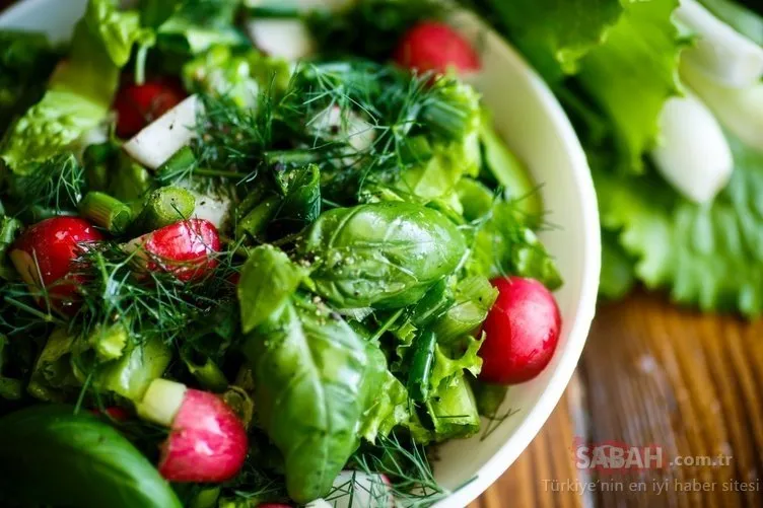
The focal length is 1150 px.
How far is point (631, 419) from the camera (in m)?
0.413
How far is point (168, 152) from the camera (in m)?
0.360
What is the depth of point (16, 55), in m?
0.397
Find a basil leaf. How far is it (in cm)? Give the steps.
Location: (314, 391)
Edge pixels: (305, 300), (318, 497)
Size in pixels = √((318 - 305)² + (497 - 300)²) = 197 px
True size ≈ 5.0 cm
Distance = focal length × true size / size in pixels = 1150 × 5.0 / 197 = 29.2 cm
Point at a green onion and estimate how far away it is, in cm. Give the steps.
Location: (421, 366)
Edge pixels: (417, 402), (427, 331)
Size in pixels = √((427 - 417)² + (402 - 331)²) = 72 px
True size ≈ 2.0 cm
Distance = focal length × true size / size in pixels = 1150 × 2.0 / 72 = 31.9 cm
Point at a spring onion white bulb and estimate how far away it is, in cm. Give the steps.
Location: (692, 149)
Edge pixels: (677, 97), (707, 202)
Size in pixels = √((707 - 677)² + (202 - 97)²) = 109 px
True size ≈ 4.1 cm
Distance = focal length × true size / size in pixels = 1150 × 4.1 / 109 = 43.3 cm
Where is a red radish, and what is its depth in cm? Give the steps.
Location: (195, 433)
Edge pixels: (151, 382), (233, 476)
Size in pixels = √((233 - 151)² + (476 - 382)²) = 125 px
True size ≈ 3.2 cm
Distance = focal length × true size / size in pixels = 1150 × 3.2 / 125 = 29.4 cm
